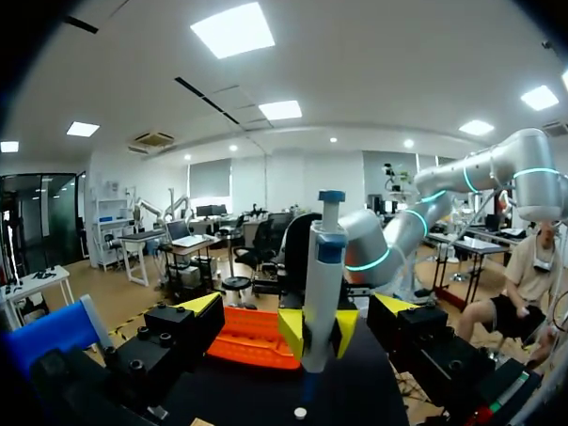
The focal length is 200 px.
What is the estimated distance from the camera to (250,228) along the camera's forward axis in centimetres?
390.5

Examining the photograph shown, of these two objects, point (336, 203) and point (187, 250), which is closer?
point (336, 203)

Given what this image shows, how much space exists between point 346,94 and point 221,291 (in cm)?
315.1

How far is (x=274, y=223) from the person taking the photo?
10.881 feet

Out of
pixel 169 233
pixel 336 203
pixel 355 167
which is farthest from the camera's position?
pixel 355 167

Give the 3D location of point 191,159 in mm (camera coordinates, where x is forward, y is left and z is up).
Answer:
(5236, 2702, 1578)

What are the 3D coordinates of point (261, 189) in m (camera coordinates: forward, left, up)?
(5.440, 0.606, 0.645)

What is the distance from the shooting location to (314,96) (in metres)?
2.43

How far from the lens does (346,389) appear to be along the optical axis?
0.29 meters

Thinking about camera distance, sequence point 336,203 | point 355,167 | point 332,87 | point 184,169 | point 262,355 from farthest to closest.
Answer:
1. point 184,169
2. point 355,167
3. point 332,87
4. point 262,355
5. point 336,203

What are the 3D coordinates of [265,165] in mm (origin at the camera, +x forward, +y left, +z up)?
(5391, 510, 1323)

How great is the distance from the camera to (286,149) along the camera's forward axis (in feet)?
16.90

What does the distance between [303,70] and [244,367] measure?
2457mm

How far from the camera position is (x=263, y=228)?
2.63 meters

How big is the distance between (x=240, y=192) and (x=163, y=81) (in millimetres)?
4099

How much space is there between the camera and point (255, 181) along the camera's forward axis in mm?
5477

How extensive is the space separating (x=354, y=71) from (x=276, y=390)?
2.57 m

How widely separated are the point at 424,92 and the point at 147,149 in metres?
5.47

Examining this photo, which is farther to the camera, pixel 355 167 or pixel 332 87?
pixel 355 167

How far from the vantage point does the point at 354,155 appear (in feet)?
16.18

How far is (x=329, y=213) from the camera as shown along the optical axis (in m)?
0.12

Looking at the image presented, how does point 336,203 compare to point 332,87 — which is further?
point 332,87

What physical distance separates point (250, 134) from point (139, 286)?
11.118 ft
